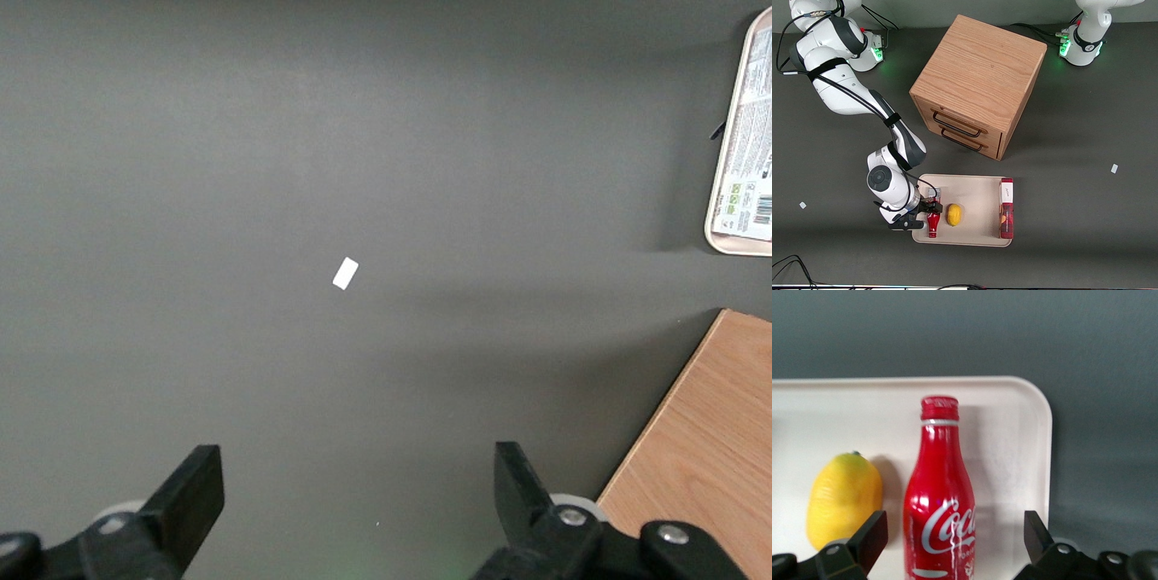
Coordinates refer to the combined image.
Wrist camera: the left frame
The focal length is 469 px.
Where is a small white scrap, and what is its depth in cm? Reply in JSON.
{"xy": [346, 274], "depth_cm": 56.5}
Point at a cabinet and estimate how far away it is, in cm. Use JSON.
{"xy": [705, 435], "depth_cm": 52.7}
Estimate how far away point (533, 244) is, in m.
0.555
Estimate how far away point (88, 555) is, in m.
0.088
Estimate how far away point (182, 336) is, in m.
0.583
